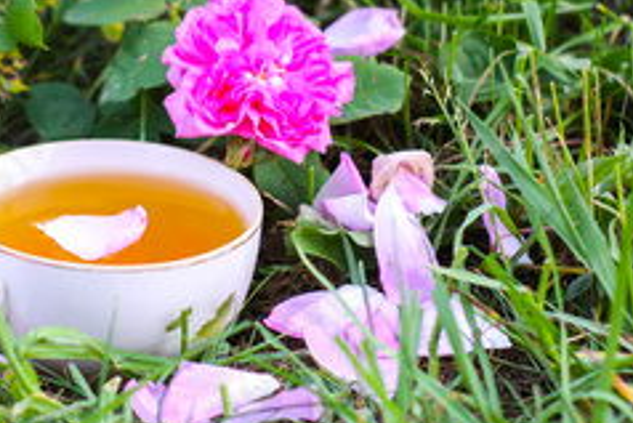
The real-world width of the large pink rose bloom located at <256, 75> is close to 59 mm.
